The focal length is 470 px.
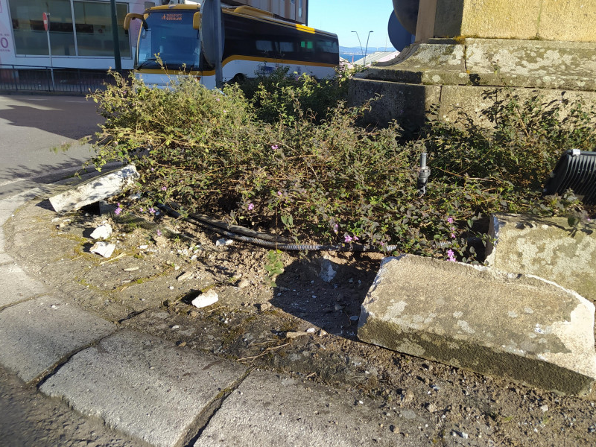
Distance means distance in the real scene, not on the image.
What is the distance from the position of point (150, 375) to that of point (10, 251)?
2.13 meters

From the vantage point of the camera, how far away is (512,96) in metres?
4.06

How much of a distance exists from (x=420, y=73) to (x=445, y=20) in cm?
76

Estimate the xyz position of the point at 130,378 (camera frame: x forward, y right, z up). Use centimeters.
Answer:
(219, -77, -72)

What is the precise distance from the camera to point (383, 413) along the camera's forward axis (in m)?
1.98

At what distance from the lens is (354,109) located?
4670mm

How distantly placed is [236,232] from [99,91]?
311cm

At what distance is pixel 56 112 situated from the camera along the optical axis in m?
13.1

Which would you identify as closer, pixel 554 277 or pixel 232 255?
pixel 554 277

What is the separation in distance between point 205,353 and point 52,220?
2618mm

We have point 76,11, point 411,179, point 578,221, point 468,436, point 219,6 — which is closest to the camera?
point 468,436

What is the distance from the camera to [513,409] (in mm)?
2000

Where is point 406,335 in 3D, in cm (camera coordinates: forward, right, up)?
(226, 53, -55)

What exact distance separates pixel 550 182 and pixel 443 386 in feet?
5.46

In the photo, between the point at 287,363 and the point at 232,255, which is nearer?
the point at 287,363

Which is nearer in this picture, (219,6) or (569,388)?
(569,388)

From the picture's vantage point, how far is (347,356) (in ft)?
7.73

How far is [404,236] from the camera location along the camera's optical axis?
3054 mm

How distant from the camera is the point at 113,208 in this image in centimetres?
418

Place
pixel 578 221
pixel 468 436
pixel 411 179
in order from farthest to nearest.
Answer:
pixel 411 179 → pixel 578 221 → pixel 468 436

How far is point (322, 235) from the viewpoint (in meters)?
3.24

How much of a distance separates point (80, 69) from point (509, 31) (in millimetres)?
25362

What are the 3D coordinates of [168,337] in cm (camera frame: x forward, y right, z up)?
(254, -69, -62)
